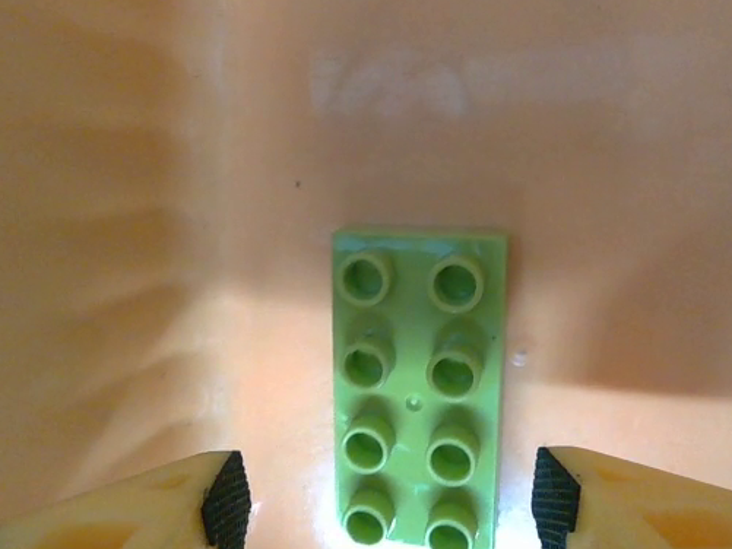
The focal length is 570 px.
**Now find how far the light green eight-stud plastic brick at [420, 393] is from the orange plastic bin at [59, 127]. Answer in centimeters. Reply in plain English.**
Straight line: 7.5 cm.

**How much farther off is the spot at [366, 368] than the spot at [32, 190]? Answer in centimeters. Reply in plain English.**
The gap is 2.3 cm.

**Any idea how far the spot at [366, 368] is from the spot at [358, 247]? Answer in centimeters. Reply in plain English.**
Roughly 2.3 cm.

**What distance separates the spot at [32, 190] from the spot at [434, 361]? Answer in centimeters. Reply in plain English.**
Around 7.0 cm.

